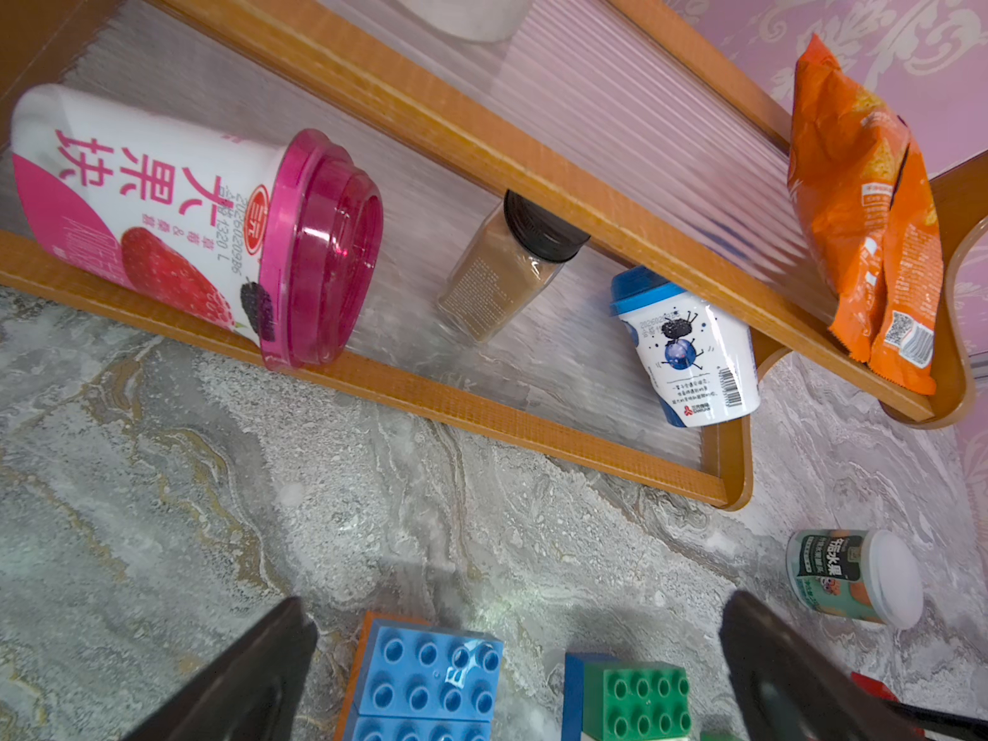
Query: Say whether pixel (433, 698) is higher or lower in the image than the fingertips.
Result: Lower
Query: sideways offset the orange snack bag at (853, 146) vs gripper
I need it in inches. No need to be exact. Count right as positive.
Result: 6
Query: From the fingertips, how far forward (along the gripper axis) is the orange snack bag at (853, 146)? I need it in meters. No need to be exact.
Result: 0.16
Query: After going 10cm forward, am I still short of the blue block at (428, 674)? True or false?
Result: False
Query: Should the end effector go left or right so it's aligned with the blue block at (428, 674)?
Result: left
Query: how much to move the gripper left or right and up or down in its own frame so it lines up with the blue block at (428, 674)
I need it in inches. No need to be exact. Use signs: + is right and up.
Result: -2, -5
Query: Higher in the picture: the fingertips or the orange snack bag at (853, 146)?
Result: The orange snack bag at (853, 146)
